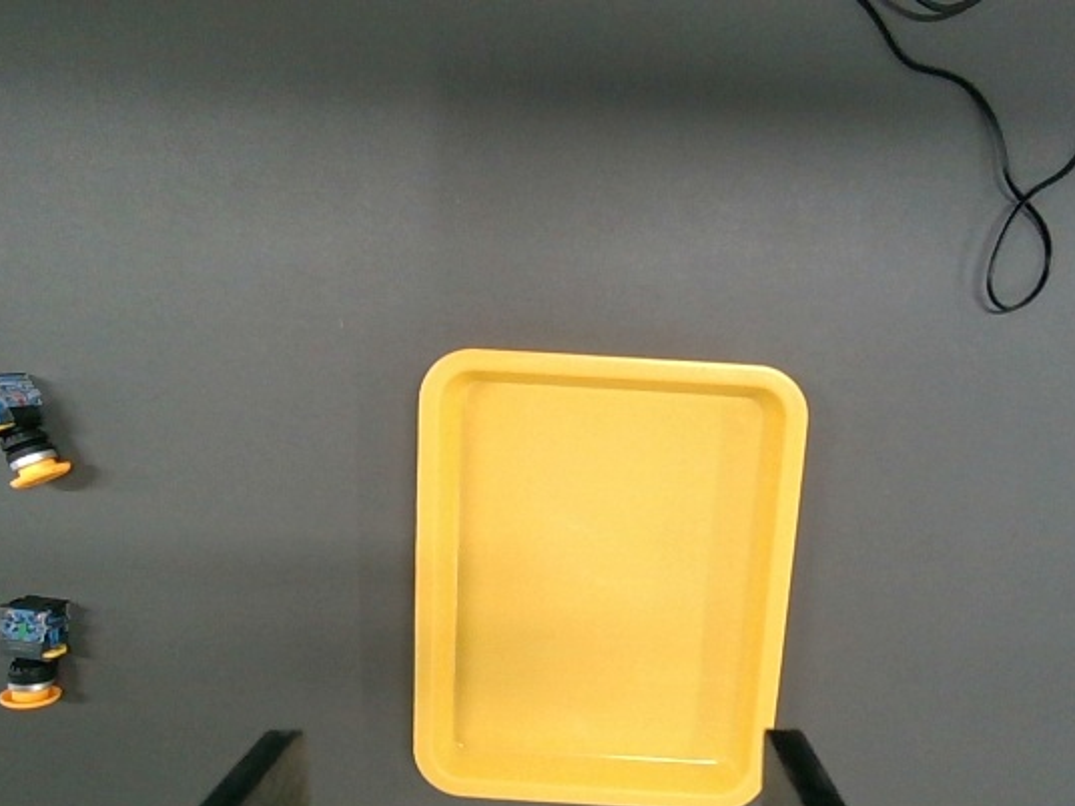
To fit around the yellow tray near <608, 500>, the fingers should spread 261 mm.
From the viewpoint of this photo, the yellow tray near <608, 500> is 565 mm away.
